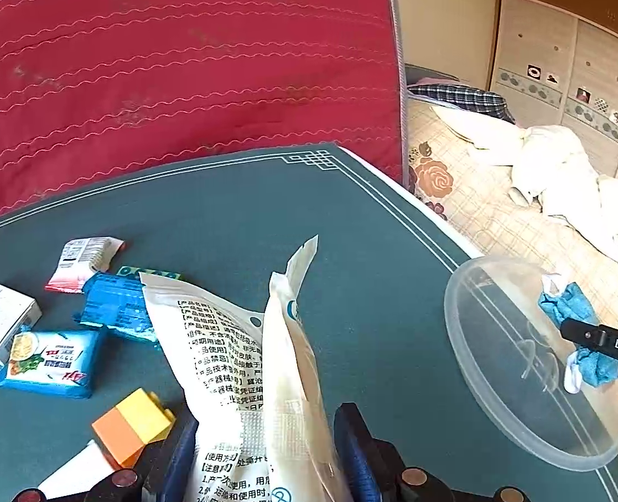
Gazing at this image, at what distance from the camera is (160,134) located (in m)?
0.545

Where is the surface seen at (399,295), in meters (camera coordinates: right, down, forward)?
(0.083, 0.038, 0.304)

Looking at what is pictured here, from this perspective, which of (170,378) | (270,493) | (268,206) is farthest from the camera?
(268,206)

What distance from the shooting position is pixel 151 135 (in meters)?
0.538

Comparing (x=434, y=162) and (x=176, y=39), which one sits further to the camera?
(x=434, y=162)

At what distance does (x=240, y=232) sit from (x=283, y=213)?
0.200ft

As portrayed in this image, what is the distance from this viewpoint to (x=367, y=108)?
29.68 inches

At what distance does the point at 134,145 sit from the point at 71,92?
16.3cm

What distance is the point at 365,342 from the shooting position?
25.6cm

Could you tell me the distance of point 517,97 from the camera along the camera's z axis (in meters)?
2.770

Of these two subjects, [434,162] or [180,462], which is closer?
[180,462]

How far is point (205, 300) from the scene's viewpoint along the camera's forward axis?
0.108 metres

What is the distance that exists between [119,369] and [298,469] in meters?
0.198

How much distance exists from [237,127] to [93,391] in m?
0.542

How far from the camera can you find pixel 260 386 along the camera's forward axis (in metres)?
0.091

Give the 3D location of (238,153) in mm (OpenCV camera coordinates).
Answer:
(-108, -159, 524)

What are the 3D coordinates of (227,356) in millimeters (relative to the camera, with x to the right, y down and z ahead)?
(-24, 30, 94)

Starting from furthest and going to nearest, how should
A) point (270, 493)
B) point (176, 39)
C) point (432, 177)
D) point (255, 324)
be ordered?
point (432, 177), point (176, 39), point (255, 324), point (270, 493)

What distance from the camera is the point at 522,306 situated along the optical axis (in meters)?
0.315

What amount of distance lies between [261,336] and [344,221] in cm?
30.0

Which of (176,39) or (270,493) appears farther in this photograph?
(176,39)

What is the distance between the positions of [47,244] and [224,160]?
28.2cm

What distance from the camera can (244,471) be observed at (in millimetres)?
73
